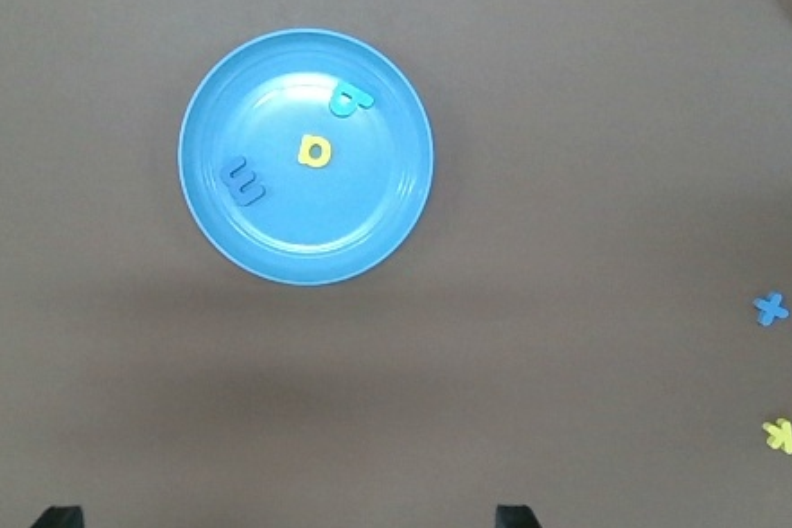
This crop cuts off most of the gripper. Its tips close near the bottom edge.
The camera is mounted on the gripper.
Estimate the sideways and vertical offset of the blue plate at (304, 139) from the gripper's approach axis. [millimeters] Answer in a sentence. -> Aligning the claw with the blue plate at (304, 139) in the tool frame takes 15 millimeters left and 123 millimeters up.
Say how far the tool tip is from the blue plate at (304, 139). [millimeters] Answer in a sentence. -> The straight-line distance between the gripper tips and the blue plate at (304, 139) is 416 millimeters.
